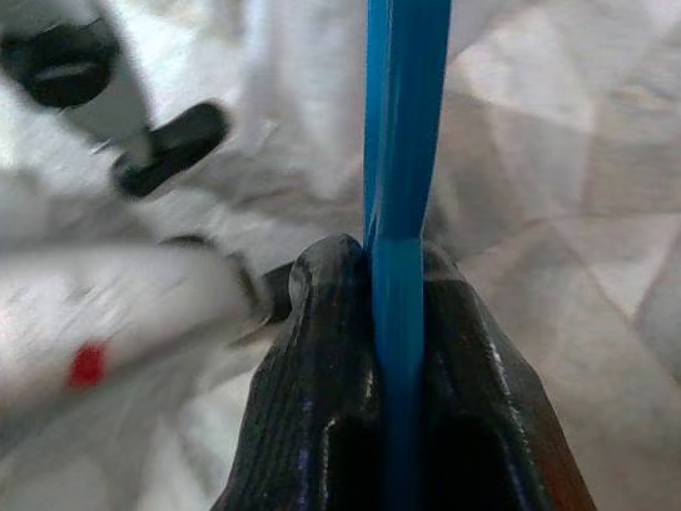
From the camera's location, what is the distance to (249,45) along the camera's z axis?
71.6cm

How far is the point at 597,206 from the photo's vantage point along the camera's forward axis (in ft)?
2.255

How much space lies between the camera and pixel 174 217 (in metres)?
0.698

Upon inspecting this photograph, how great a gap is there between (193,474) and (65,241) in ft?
1.200

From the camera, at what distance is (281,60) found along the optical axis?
71.1cm

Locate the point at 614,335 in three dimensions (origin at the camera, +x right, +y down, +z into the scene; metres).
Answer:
(0.362, 0.105, 0.673)

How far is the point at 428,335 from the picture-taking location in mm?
68

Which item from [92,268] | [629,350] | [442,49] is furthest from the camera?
[629,350]

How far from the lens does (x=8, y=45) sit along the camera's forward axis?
0.356m

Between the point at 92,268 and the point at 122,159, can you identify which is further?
the point at 122,159

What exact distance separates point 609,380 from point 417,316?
2.335ft

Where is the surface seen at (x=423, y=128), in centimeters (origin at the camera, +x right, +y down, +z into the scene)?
(1.0, -1.6, 6.2)

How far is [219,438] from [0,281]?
54.4 centimetres

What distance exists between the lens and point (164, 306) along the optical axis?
248 millimetres

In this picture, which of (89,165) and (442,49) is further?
(89,165)

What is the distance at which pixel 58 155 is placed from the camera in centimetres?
72.1

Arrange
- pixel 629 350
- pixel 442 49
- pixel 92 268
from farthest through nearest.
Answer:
pixel 629 350, pixel 92 268, pixel 442 49

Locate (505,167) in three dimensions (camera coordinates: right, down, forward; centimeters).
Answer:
(22.6, -12.1, 69.5)

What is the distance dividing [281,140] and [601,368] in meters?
0.527

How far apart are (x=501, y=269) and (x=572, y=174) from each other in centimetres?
16.5

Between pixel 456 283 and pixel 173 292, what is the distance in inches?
8.31

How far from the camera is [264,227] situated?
2.262 feet

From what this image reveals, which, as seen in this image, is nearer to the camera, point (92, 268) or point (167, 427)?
point (92, 268)
